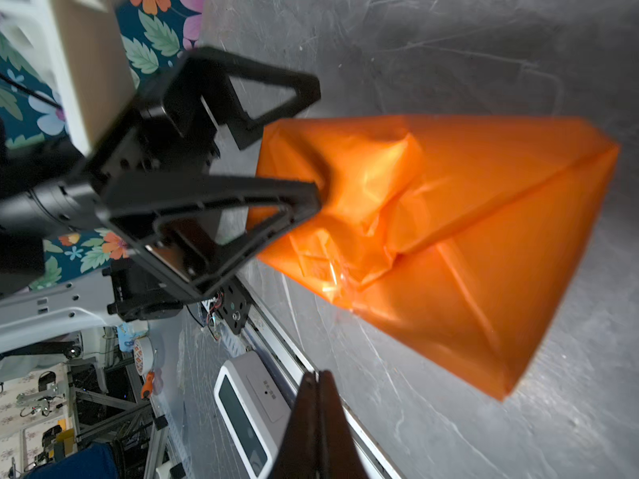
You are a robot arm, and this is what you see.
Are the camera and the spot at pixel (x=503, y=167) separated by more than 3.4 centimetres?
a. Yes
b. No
a
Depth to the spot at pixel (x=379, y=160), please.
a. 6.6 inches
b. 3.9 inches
b
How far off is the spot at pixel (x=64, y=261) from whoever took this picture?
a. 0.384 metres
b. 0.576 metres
b
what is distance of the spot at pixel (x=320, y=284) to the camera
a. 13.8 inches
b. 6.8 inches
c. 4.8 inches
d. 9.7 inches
c
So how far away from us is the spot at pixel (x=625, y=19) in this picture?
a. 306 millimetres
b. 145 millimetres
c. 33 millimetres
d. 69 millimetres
b
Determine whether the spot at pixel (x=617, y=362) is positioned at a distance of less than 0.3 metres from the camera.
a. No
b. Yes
b
